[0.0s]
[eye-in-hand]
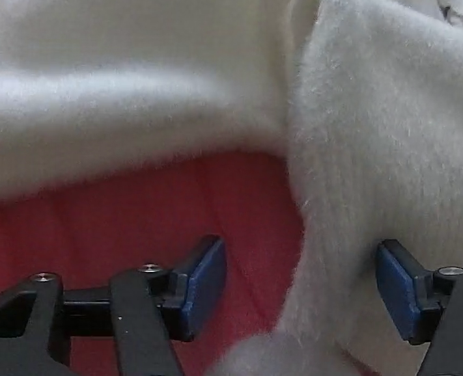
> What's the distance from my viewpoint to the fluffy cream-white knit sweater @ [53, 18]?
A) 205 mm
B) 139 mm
B)
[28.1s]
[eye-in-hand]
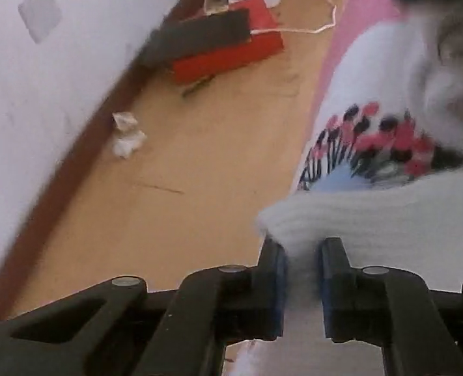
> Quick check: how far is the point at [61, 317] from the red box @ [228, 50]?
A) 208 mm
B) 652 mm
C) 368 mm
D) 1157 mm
D)
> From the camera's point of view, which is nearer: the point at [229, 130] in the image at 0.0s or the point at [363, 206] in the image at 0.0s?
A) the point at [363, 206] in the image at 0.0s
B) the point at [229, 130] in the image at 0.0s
A)
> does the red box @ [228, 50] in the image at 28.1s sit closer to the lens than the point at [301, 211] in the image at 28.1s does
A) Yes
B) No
B)
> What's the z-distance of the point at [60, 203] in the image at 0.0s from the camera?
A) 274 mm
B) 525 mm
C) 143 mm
C)
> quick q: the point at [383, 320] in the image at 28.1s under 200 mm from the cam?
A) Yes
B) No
A)
